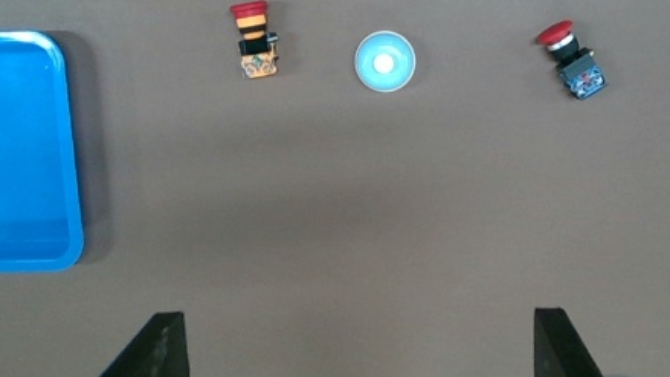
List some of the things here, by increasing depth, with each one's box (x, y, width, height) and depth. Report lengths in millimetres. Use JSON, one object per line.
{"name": "blue round disc", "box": [354, 31, 61, 62], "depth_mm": 595}
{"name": "toy figure", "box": [537, 20, 69, 79], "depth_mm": 596}
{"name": "toy figure", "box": [230, 0, 49, 78], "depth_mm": 606}

